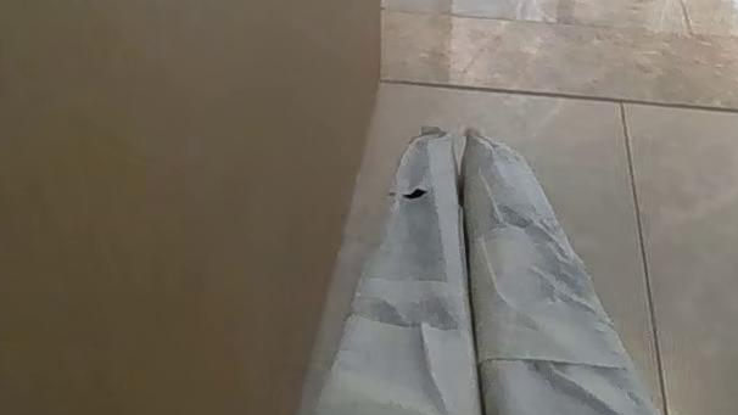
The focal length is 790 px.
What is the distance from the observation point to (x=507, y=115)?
1280 mm

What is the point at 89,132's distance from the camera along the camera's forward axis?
32.9 cm

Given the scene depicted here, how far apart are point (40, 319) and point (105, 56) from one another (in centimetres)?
11.3

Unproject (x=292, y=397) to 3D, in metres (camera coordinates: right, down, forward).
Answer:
(-0.079, 0.198, 0.828)

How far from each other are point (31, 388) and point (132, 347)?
93 millimetres

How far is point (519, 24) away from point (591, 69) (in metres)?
0.191

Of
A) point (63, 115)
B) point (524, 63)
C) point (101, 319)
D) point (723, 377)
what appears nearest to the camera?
point (63, 115)

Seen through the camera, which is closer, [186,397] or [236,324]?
[186,397]

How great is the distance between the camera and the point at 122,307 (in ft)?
1.245

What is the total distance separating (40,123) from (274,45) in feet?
1.137

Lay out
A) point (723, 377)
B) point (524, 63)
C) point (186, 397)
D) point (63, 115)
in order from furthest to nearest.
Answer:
point (524, 63) → point (723, 377) → point (186, 397) → point (63, 115)

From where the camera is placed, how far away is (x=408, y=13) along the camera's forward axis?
1529mm

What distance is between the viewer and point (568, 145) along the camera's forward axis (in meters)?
1.225

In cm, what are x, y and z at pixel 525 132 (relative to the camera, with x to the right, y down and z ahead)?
(24.7, -12.0, 124.8)

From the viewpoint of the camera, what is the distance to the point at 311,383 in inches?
35.35

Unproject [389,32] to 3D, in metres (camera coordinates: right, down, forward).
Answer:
(0.038, -0.329, 1.480)

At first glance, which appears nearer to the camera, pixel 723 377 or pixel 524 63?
pixel 723 377

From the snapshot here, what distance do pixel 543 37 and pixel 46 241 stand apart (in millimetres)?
1289

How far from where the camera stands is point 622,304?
0.988 meters

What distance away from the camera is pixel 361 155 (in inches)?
46.74

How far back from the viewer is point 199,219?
478 millimetres

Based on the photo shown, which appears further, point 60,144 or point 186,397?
point 186,397

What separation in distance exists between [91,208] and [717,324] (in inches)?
33.05
